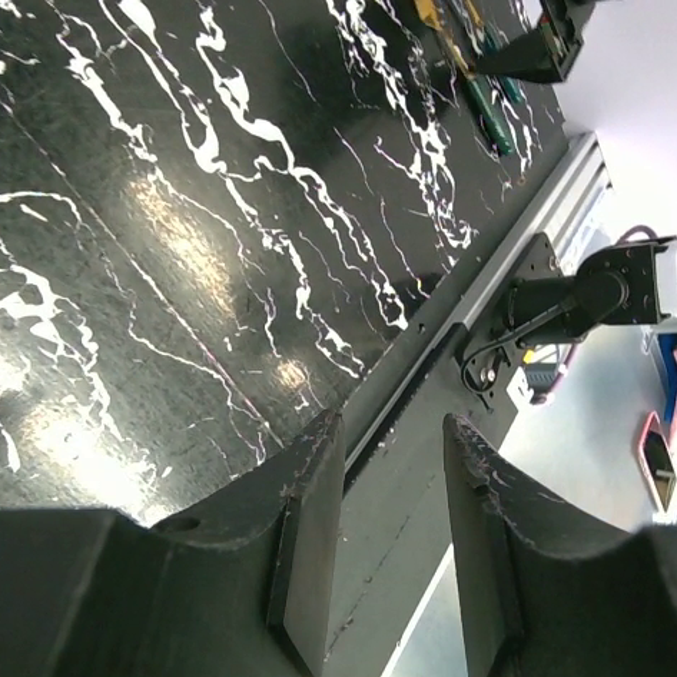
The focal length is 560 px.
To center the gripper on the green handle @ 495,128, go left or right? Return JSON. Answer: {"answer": "right"}
